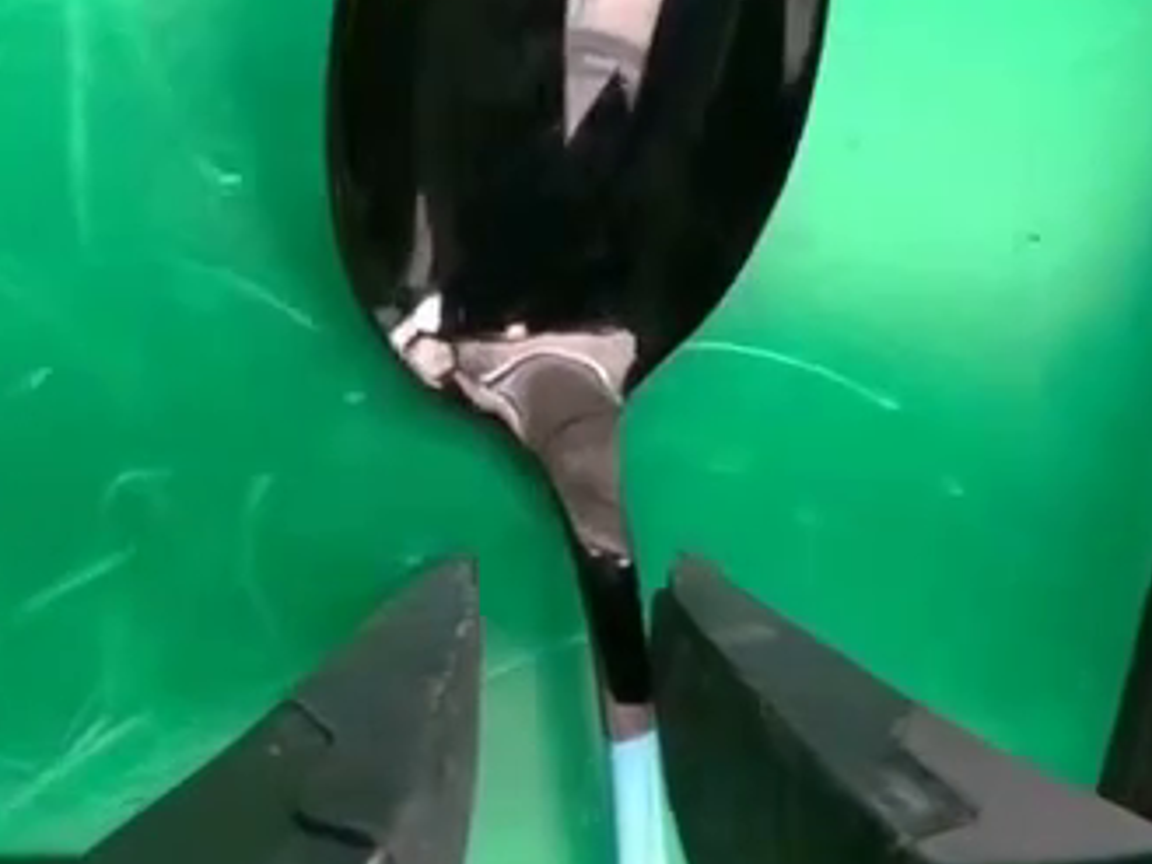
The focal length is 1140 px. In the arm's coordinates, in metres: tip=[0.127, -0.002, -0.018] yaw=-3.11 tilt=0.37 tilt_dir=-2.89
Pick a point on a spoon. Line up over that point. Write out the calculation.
Spoon: at (579, 85)
Spot straight below the gripper: (569, 606)
Error right in the picture ≈ 0.000 m
Error up in the picture ≈ 0.049 m
Picture right, in the arm's axes = (cos(yaw), sin(yaw)) = (cos(-3.11), sin(-3.11)) = (-1.000, -0.032)
Picture up, in the arm's axes = (-sin(yaw), cos(yaw)) = (0.032, -1.000)
Move = error right * picture right + error up * picture up = 0.000 * (-1.000, -0.032) + 0.049 * (0.032, -1.000) = (0.002, -0.049) m
Target = tip + move = (0.127, -0.002) + (0.002, -0.049) = (0.129, -0.051) m
Length of the move = sqrt(0.002^2 + (-0.049)^2) = 0.049 m
Lined up before the move (within 0.02 m)? 0.049 >= 0.02, so no
